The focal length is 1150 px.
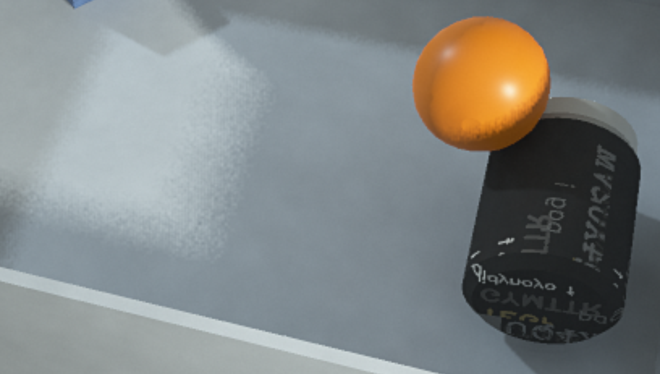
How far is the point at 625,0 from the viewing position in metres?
0.781

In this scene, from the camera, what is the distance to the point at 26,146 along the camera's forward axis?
2.255 feet

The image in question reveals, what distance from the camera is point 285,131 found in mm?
704

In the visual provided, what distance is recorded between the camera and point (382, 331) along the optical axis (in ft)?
2.054

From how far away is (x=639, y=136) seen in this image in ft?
2.345

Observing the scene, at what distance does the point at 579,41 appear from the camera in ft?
2.489

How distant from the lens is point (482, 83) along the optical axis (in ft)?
1.892

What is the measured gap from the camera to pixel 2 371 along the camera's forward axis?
1.673 ft
